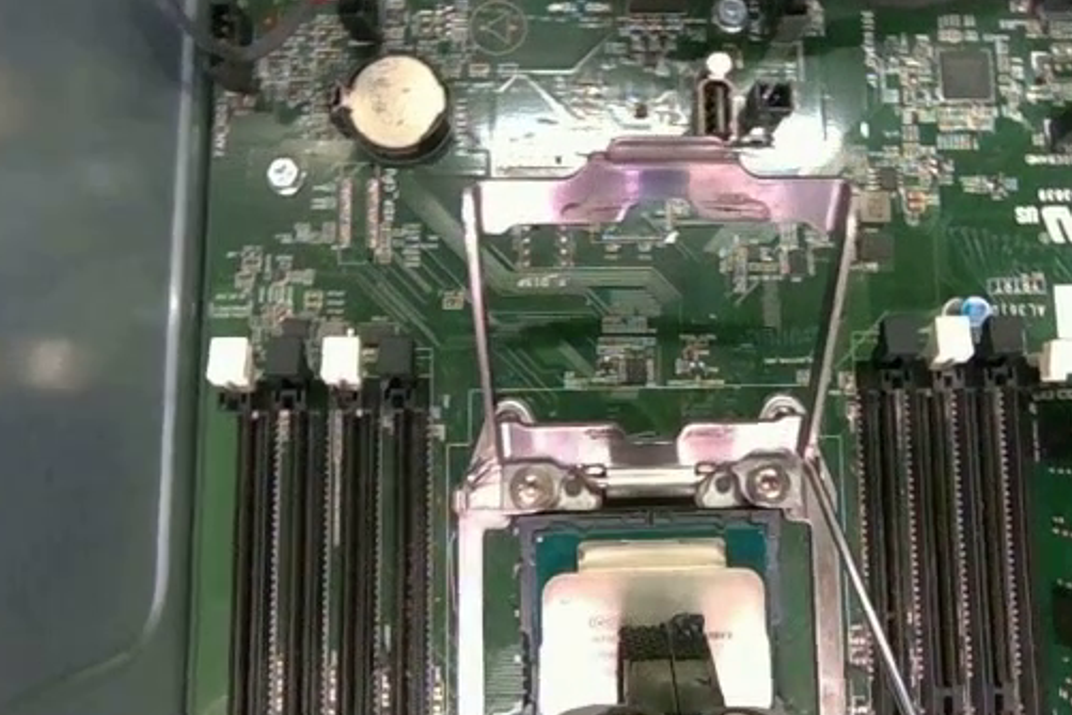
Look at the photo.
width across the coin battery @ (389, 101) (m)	0.024
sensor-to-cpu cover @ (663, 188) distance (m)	0.132
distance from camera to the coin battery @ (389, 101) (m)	0.174
